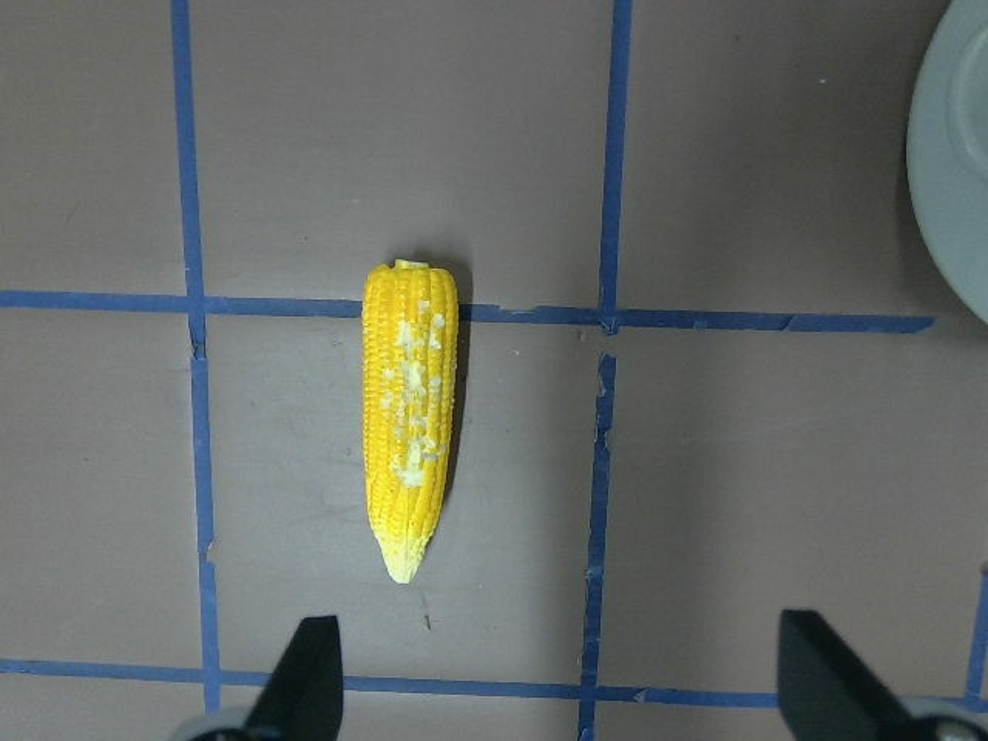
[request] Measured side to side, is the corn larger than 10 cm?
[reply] no
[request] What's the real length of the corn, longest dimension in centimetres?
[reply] 18.1 cm
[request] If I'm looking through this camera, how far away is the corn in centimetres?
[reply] 36.7 cm
